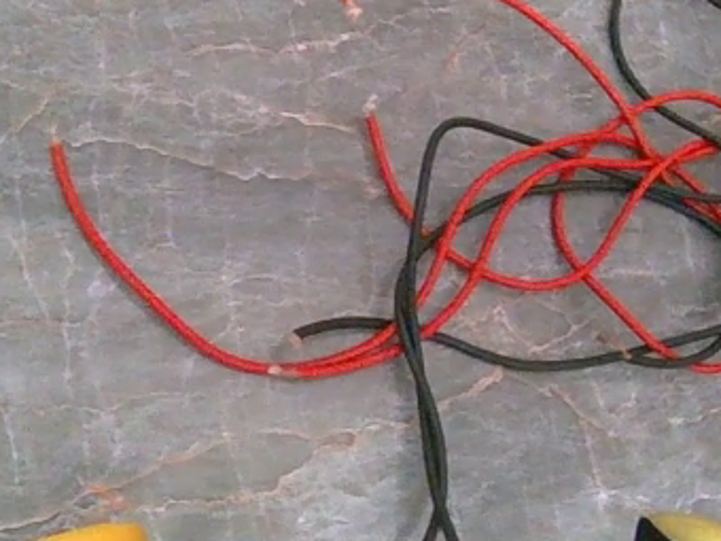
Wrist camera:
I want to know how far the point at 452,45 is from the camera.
about 11 in
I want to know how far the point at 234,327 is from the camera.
about 10 in
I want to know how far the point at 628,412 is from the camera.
about 11 in
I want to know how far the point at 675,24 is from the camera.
about 13 in
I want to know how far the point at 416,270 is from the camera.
about 10 in
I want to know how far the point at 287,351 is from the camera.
about 10 in
